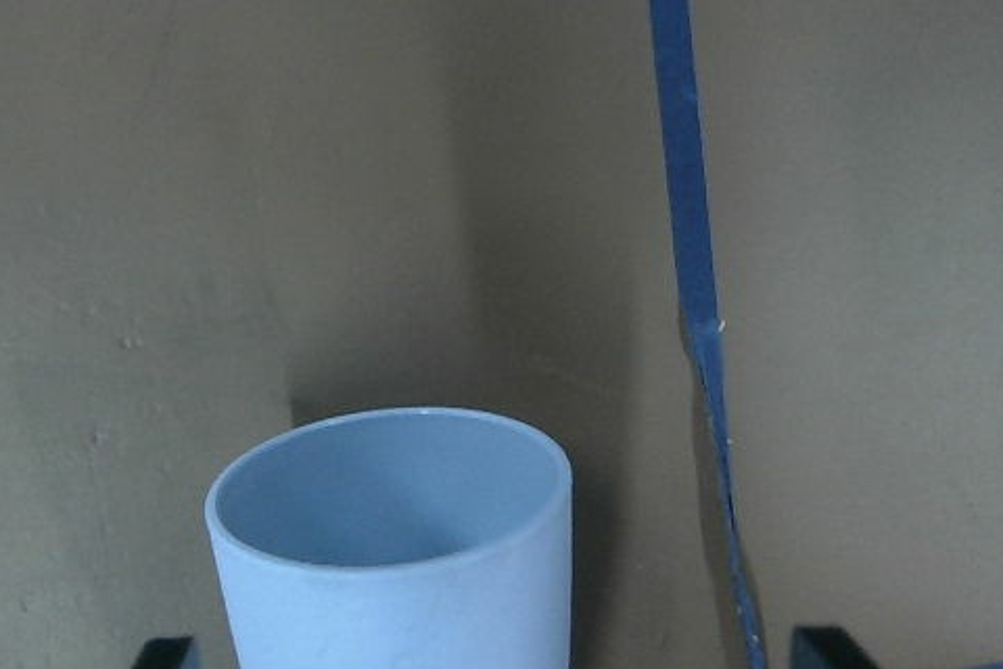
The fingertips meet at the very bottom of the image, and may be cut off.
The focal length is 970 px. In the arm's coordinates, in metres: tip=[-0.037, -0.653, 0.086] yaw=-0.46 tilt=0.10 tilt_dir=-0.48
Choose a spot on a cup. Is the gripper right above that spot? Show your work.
Cup: at (391, 542)
Going straight down, the gripper lands at: (470, 604)
Error right in the picture ≈ -0.011 m
Error up in the picture ≈ -0.012 m (measured in the arm's xy plane; from this camera angle, the point appears above the landing spot)
Picture right, in the arm's axes = (cos(yaw), sin(yaw)) = (cos(-0.46), sin(-0.46)) = (0.896, -0.444)
Picture up, in the arm's axes = (-sin(yaw), cos(yaw)) = (0.444, 0.896)
Move = error right × picture right + error up × picture up = -0.011 × (0.896, -0.444) + (-0.012) × (0.444, 0.896) = (-0.015, -0.006) m
Goal = tip + move = (-0.037, -0.653) + (-0.015, -0.006) = (-0.052, -0.659) m
Length of the move = √((-0.015)² + (-0.006)²) = 0.016 m
Lined up (within 0.02 m)? 0.016 < 0.02, so yes
